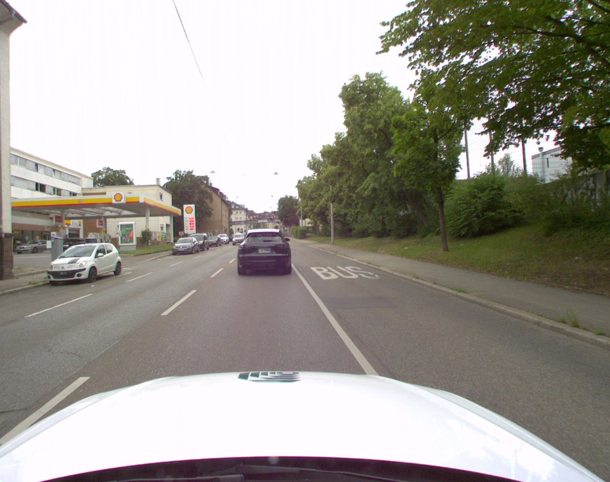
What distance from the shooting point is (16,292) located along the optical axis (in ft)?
37.0

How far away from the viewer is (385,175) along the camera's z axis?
22694 millimetres

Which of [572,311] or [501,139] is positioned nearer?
[572,311]

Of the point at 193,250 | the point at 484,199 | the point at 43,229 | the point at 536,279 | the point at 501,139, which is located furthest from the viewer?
the point at 43,229

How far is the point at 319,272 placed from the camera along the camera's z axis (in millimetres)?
14040

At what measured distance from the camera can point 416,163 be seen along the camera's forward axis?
15.0 m

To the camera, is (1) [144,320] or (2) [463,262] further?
(2) [463,262]

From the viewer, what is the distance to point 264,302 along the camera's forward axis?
26.6ft

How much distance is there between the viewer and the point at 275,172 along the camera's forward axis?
36003 mm

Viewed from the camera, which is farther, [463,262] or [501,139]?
[463,262]

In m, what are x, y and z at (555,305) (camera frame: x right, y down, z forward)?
(3.99, 1.02, 6.58)

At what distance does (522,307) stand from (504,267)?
15.9 ft

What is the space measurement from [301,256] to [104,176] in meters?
68.1

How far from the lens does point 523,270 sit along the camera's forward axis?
422 inches

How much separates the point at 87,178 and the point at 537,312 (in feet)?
227

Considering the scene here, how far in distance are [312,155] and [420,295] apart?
36.2 m

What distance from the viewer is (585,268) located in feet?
31.5

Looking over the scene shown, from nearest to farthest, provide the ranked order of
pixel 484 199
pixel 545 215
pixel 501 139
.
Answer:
pixel 501 139 < pixel 545 215 < pixel 484 199

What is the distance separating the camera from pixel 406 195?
2430cm

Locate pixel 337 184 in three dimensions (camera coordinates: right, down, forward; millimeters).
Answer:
(2437, -4582, 30769)

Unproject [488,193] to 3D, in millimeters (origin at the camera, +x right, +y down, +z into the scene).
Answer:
(8282, -2182, 18234)

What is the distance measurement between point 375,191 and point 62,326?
60.9 ft

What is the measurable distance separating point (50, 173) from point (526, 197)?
57681 mm
